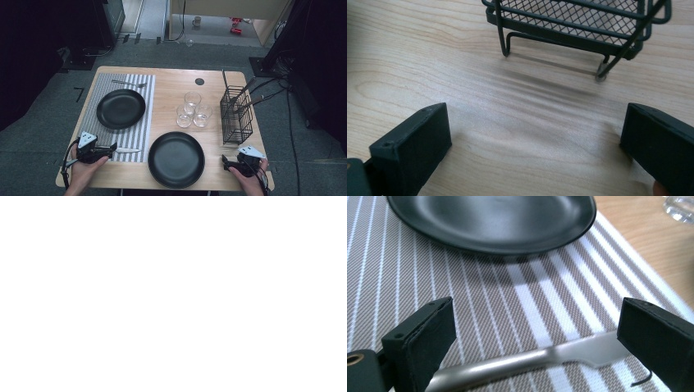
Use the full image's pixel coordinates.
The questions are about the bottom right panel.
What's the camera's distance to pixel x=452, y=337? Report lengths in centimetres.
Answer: Roughly 8.5 cm
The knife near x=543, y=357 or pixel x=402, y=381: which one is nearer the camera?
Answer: Pixel x=402, y=381
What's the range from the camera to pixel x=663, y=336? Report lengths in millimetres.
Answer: Roughly 66 mm
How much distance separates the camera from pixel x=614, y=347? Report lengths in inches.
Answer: Roughly 5.1 in
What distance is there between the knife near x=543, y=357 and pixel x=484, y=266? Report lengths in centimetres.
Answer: Roughly 9.2 cm
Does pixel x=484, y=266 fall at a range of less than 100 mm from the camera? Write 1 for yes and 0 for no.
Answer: 0
